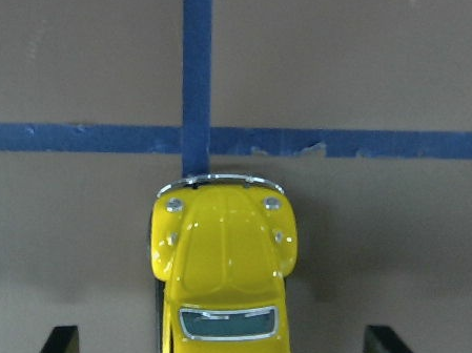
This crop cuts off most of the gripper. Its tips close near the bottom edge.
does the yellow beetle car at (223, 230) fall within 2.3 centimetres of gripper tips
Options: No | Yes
No
